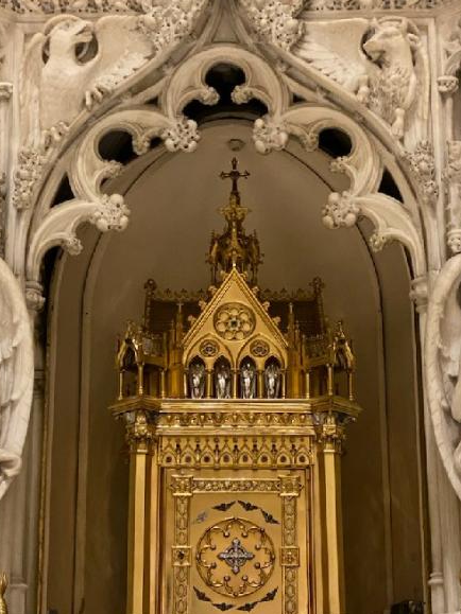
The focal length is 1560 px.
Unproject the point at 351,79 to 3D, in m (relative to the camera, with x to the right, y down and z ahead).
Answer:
(0.66, -1.25, 8.52)

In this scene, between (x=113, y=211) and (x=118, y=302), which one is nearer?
(x=113, y=211)

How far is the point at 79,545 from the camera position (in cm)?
931

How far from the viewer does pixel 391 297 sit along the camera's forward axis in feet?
32.3

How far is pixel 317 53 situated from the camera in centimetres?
859

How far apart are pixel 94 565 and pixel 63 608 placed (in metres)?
0.39

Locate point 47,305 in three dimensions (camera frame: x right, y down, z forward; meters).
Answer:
(-1.08, -0.01, 9.21)

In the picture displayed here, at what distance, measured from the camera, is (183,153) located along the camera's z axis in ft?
32.9

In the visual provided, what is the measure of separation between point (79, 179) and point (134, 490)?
190cm

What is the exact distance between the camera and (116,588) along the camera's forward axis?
953 cm

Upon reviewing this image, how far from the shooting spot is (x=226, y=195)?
1032cm

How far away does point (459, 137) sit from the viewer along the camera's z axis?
8426mm

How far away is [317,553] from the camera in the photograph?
357 inches

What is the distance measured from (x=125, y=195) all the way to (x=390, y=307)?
1832mm

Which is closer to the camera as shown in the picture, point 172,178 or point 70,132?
point 70,132

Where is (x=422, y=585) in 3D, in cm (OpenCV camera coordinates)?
(111, 162, 905)

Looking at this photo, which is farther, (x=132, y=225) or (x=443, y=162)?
(x=132, y=225)

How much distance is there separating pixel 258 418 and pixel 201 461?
0.42 metres

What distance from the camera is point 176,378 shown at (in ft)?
30.7

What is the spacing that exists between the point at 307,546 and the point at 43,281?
2.18 m

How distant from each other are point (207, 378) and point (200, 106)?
1665 mm
